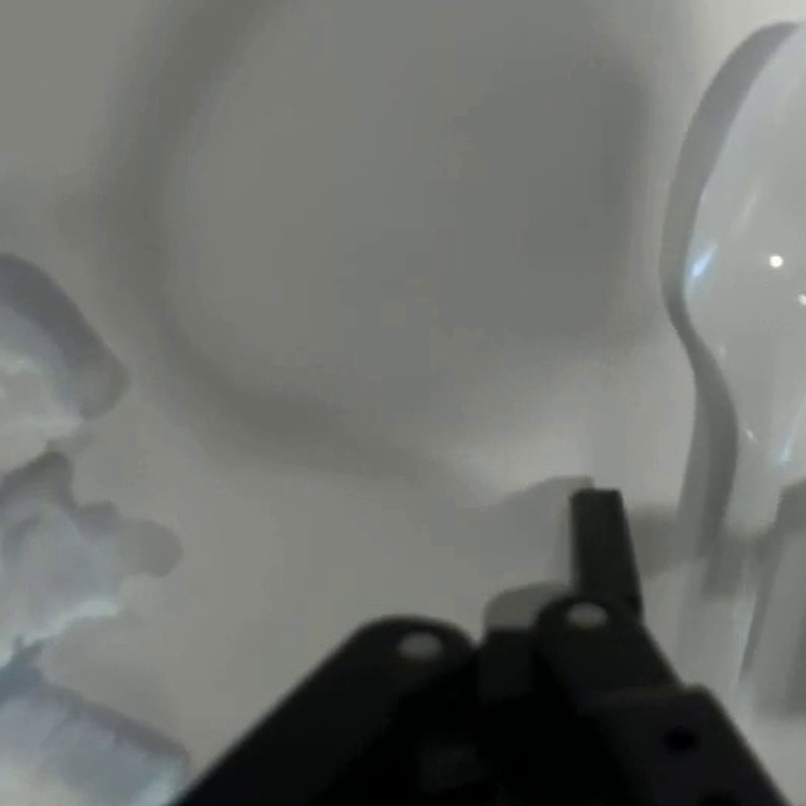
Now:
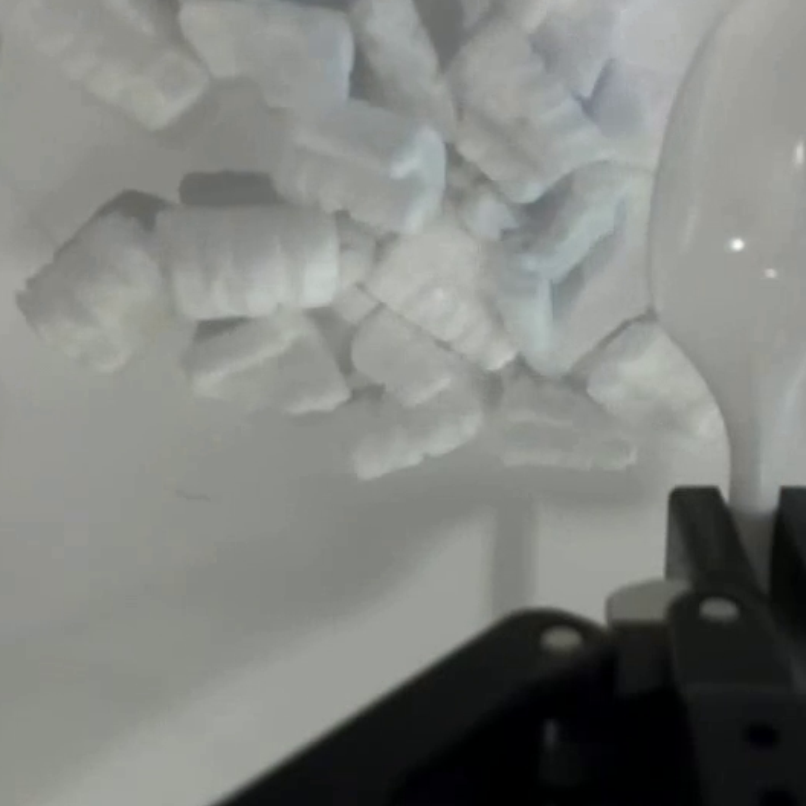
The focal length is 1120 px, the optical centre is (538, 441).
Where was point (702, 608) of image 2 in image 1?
on the gripper
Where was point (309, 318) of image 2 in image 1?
out of view
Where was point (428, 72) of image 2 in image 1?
out of view
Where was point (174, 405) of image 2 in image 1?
out of view
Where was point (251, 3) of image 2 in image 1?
out of view
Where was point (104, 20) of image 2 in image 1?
out of view
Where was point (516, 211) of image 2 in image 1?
out of view
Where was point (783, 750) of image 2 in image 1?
on the gripper
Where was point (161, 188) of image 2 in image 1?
out of view
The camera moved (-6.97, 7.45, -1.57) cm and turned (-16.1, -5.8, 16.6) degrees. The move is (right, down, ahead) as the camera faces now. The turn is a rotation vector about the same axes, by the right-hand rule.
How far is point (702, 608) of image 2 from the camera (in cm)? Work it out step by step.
Match in image 1: it moves with the camera, so can't triangulate
Depth by eye ≈ 12.8 cm
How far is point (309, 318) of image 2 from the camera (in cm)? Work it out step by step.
Match in image 1: out of view, so can't triangulate
Depth by eye ≈ 22.1 cm
